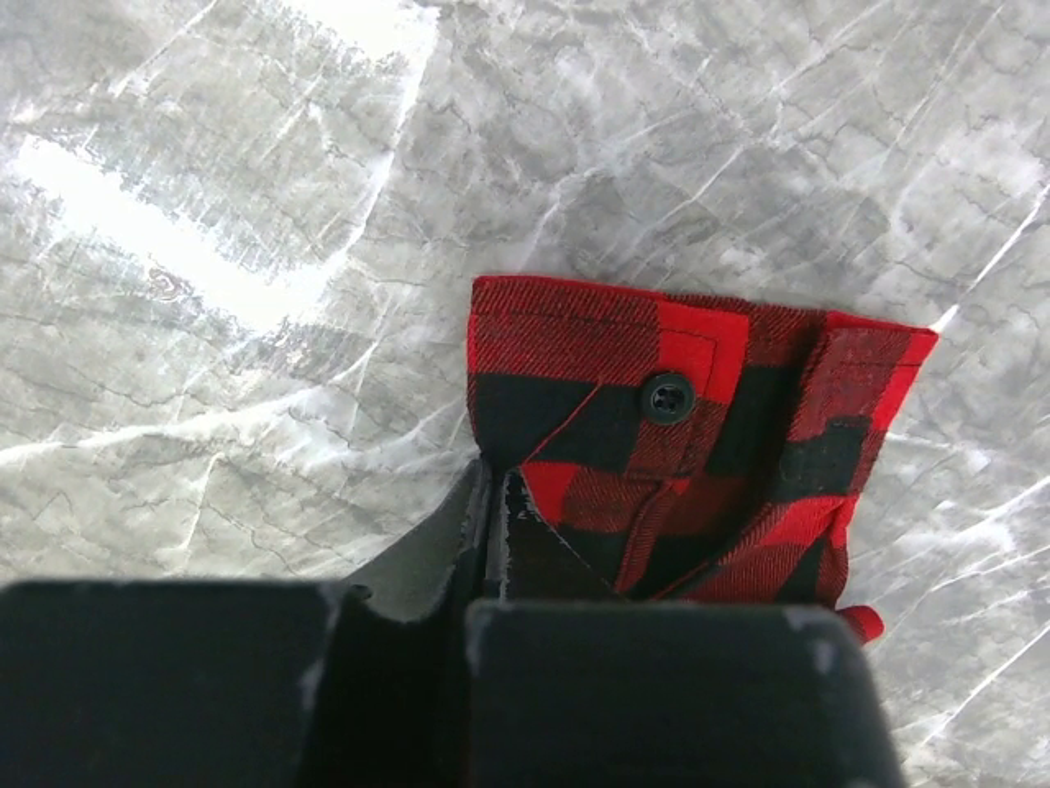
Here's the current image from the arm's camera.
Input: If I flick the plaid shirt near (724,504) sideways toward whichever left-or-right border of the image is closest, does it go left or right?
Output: right
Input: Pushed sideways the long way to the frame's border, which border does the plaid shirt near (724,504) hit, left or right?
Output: left
